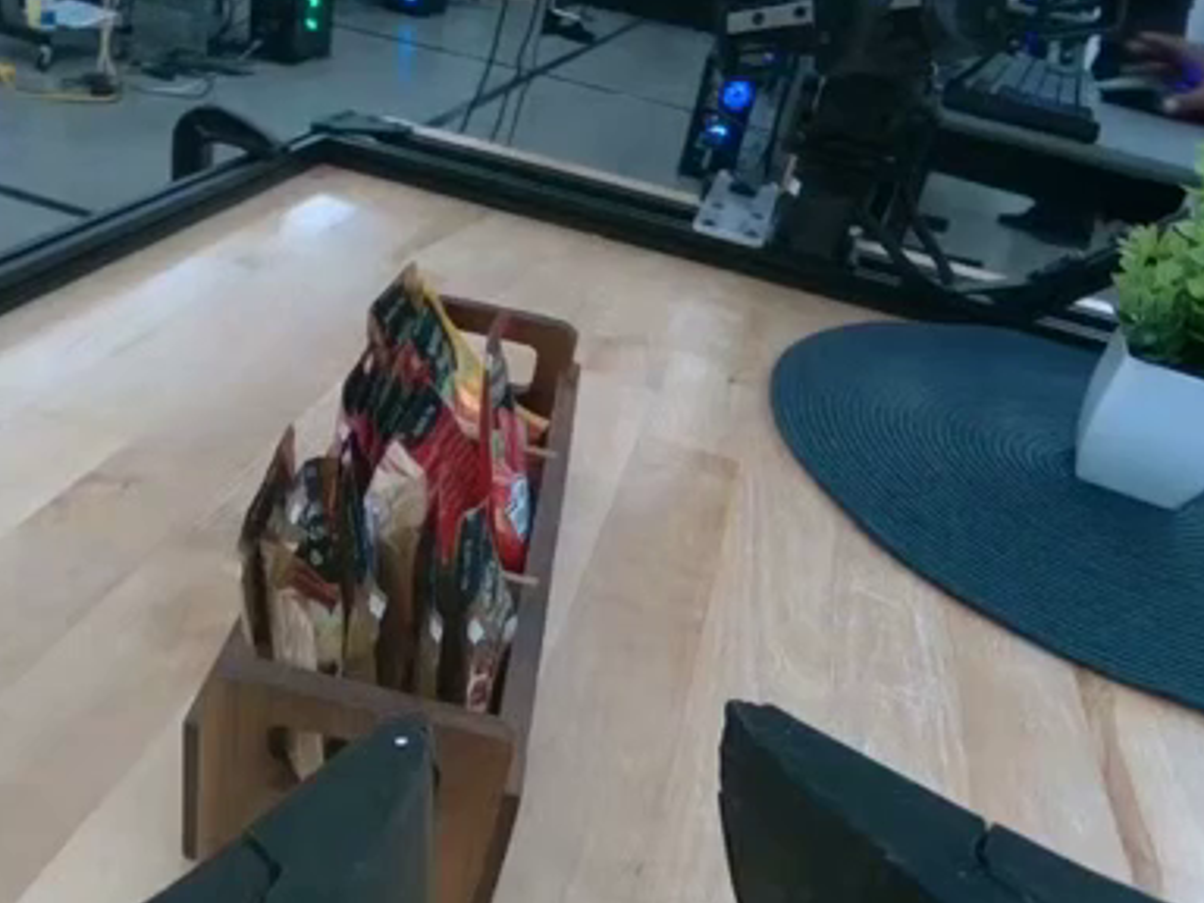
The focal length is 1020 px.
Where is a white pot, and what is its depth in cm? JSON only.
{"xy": [1167, 424], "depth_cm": 48.0}
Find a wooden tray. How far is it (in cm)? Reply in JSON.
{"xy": [261, 700], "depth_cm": 22.4}
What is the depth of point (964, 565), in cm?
42.6
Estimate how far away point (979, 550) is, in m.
0.441
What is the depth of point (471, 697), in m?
0.248
